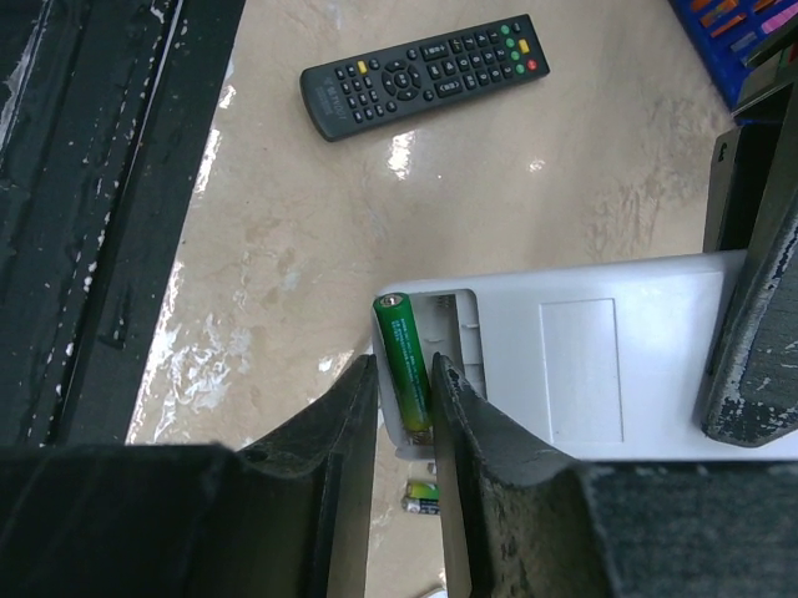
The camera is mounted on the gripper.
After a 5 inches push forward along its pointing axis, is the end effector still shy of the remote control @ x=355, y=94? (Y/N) Y
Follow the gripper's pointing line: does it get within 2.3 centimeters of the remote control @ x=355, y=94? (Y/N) N
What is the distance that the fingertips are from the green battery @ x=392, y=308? 0.026 meters
